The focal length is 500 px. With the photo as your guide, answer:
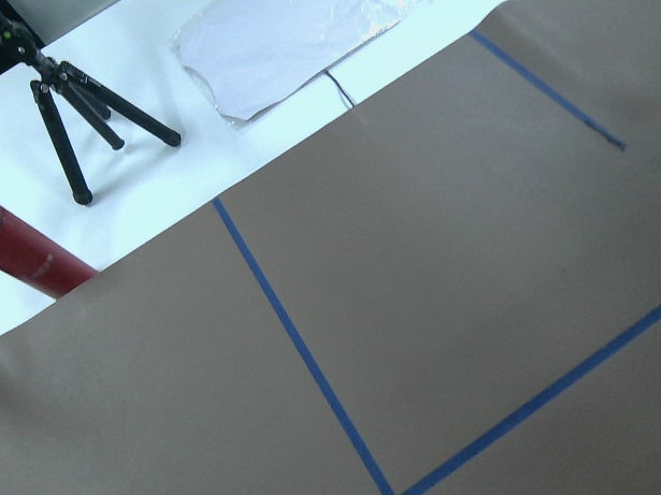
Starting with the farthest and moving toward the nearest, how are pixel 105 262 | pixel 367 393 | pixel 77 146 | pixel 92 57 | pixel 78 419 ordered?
pixel 92 57 → pixel 77 146 → pixel 105 262 → pixel 78 419 → pixel 367 393

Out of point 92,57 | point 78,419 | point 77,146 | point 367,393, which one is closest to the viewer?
point 367,393

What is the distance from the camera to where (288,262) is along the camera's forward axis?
1.877ft

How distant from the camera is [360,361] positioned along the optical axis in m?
0.502

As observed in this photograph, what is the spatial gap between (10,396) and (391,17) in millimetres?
794

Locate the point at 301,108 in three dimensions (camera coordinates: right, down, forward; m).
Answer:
(-0.047, -0.225, 0.812)

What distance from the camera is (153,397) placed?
533mm

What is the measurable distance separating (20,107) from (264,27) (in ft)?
1.681

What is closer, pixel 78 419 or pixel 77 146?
pixel 78 419

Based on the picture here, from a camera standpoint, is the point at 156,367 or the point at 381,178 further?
the point at 381,178

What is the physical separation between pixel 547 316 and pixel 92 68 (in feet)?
3.068

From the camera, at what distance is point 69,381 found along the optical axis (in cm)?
56.4

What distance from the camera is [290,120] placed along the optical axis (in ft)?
2.645

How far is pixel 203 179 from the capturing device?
31.08 inches

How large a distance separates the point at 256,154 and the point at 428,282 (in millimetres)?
392

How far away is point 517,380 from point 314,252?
0.248 m

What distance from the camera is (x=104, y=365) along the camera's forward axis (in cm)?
56.3

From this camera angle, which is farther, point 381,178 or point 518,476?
point 381,178

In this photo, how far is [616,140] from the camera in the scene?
0.551 meters

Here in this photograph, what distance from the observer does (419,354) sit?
0.492 meters

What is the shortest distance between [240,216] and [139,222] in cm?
24.9

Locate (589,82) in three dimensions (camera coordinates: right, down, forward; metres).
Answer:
(0.306, -0.196, 0.592)

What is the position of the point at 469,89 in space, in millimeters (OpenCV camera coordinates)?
(173, -198, 627)
